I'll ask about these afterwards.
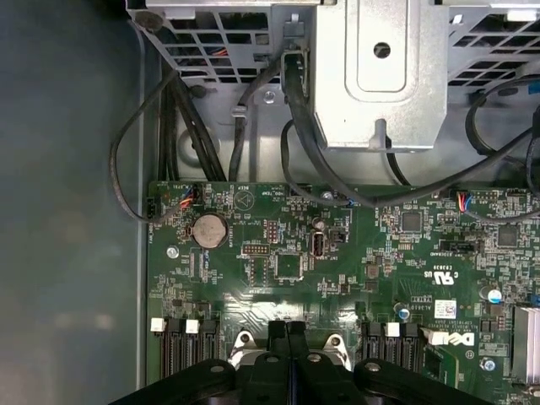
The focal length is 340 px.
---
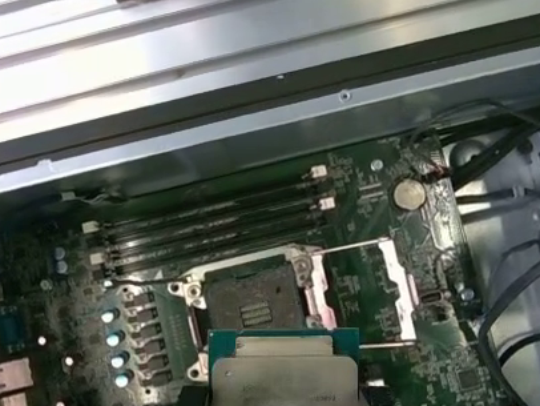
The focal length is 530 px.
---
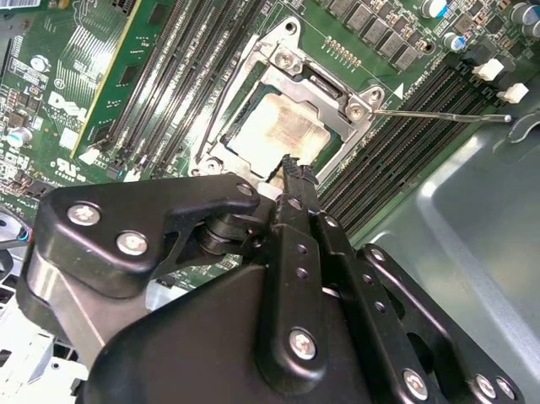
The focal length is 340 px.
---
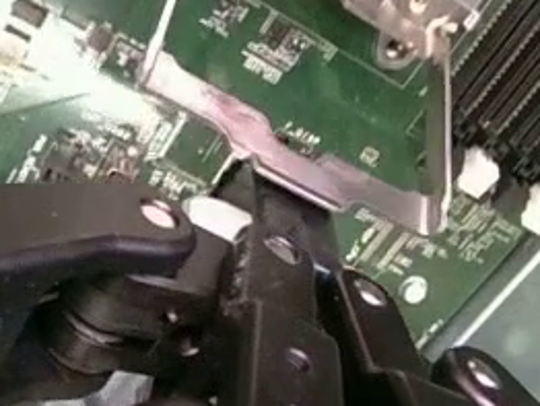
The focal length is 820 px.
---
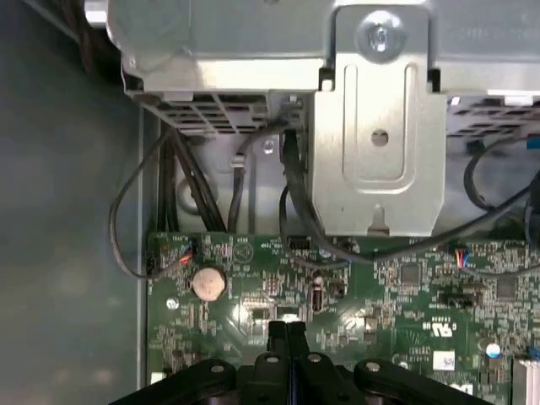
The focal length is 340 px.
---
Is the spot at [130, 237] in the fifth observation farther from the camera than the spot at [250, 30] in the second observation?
No.
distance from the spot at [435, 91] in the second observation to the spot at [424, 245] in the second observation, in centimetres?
About 15.8 centimetres.
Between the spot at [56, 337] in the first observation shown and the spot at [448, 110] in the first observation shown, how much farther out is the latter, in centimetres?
About 8.8 centimetres.
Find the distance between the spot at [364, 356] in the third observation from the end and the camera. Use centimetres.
About 7.3 centimetres.
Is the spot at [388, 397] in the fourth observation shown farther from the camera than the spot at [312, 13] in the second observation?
No.
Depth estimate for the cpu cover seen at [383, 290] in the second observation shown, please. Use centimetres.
About 34.0 centimetres.
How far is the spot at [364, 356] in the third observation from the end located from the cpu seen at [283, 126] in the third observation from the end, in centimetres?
About 12.8 centimetres.
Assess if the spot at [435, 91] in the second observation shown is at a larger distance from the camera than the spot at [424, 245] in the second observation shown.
No.
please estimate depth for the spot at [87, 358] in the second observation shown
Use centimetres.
About 33.4 centimetres.
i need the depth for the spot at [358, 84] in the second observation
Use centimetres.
About 19.9 centimetres.
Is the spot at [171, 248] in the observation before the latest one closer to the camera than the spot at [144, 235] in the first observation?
Yes.
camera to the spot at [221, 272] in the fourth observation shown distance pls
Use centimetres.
About 12.0 centimetres.
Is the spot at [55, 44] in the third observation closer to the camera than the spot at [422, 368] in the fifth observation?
Yes.
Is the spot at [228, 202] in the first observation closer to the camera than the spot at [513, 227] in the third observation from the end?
No.
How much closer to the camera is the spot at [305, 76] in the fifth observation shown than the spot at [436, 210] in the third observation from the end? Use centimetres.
6.8 centimetres.
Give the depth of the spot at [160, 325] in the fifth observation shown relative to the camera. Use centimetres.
About 20.9 centimetres.
